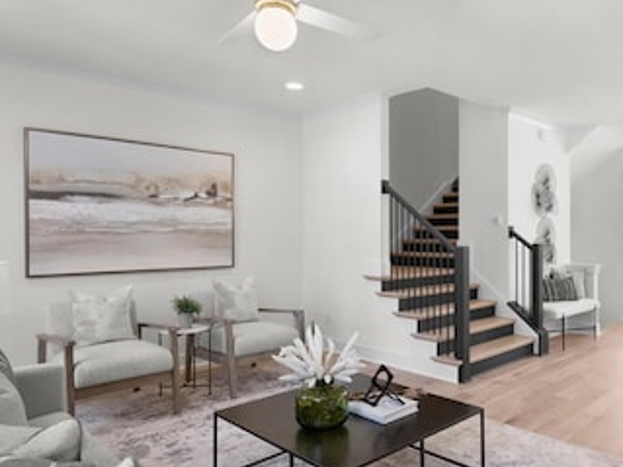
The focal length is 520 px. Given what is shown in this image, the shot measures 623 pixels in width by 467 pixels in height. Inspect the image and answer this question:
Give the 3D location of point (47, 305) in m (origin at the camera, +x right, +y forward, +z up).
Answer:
(-1.92, 4.36, -0.54)

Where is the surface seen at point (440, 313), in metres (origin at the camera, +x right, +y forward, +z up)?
(1.34, 5.17, -0.81)

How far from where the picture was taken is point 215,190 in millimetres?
5331

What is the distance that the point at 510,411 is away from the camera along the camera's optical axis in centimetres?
367

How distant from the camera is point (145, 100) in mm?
4952

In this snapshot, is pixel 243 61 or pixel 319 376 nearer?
pixel 319 376

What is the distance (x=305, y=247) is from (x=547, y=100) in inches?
120

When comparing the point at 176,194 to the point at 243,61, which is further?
the point at 176,194

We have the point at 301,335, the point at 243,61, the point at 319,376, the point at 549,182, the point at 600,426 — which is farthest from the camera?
the point at 549,182

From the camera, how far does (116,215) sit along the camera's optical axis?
479 centimetres

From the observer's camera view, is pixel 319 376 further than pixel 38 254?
No

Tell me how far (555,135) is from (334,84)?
3349 mm

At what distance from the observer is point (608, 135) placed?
6.50 m

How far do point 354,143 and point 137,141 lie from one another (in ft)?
6.50

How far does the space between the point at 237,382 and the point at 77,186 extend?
2054 millimetres

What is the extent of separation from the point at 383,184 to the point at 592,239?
4034mm

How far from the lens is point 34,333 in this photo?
4.45 meters

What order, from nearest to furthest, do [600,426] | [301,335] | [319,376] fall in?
[319,376], [600,426], [301,335]

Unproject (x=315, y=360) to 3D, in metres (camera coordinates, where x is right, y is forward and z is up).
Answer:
(0.04, 2.50, -0.60)

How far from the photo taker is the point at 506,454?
2.95 meters

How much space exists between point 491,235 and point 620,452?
3.11 m

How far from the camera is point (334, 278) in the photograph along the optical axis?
18.5ft

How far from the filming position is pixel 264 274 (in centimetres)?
574
